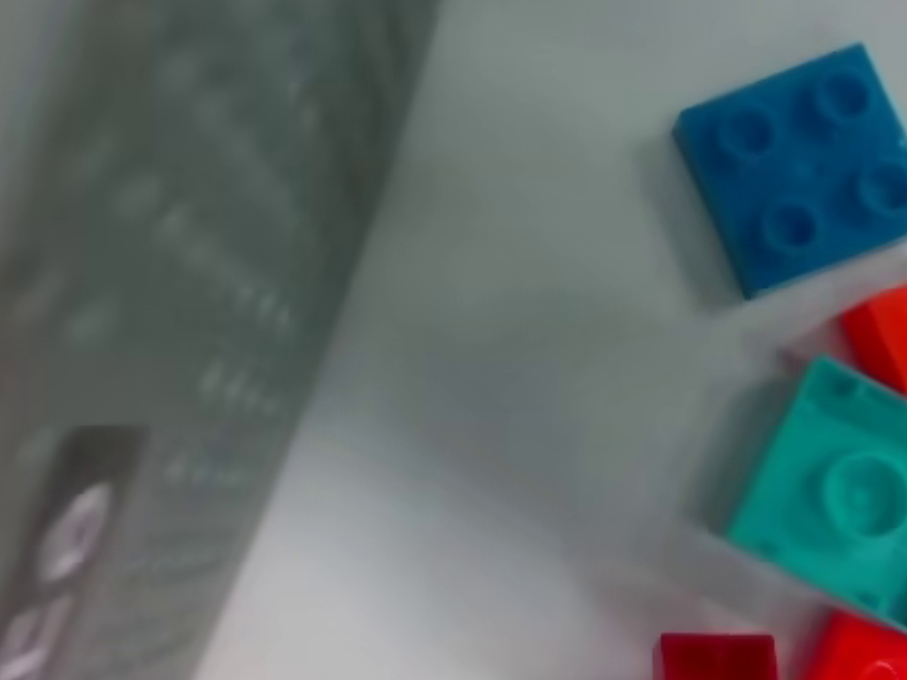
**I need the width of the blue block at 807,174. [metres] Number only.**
0.031

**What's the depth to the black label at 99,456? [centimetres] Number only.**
10.7

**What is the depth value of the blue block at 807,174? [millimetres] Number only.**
199

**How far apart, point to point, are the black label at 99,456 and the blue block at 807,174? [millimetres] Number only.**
130

